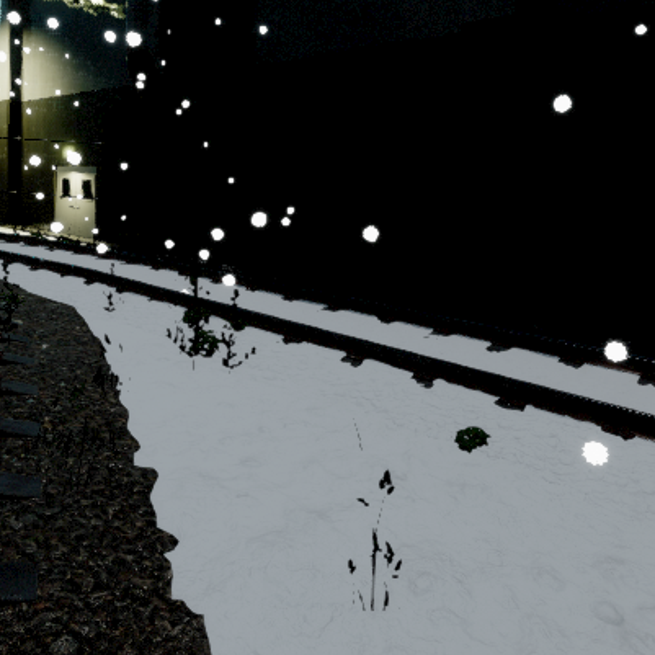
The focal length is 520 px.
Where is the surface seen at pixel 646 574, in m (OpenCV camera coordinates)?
(1.61, 1.23, 2.83)

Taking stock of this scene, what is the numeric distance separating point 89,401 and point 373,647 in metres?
3.02

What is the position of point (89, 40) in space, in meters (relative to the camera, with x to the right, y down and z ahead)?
(-8.02, -9.67, 16.47)

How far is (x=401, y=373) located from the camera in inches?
211

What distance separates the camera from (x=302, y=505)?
125 inches

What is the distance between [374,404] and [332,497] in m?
1.56

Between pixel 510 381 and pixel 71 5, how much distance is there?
1991 cm

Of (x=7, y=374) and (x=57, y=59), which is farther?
(x=57, y=59)

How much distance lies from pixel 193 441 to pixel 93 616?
5.53ft

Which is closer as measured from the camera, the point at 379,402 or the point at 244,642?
the point at 244,642

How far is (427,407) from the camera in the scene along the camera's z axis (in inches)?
185

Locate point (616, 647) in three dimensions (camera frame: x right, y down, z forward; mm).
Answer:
(1203, 1313, 2362)

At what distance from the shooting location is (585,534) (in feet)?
10.3

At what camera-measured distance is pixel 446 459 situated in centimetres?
391

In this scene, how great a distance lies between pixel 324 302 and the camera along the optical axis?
8637 mm

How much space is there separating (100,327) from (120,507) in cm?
429

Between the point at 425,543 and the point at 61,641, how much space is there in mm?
1727

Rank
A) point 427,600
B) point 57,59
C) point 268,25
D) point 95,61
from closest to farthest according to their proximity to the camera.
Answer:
point 427,600, point 268,25, point 95,61, point 57,59

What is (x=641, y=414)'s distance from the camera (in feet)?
13.9

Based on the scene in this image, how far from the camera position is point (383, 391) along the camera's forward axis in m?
4.99

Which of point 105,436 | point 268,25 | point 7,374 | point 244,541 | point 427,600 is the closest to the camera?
point 427,600

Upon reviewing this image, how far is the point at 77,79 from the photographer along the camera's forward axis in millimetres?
17182

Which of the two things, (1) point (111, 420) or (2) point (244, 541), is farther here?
(1) point (111, 420)
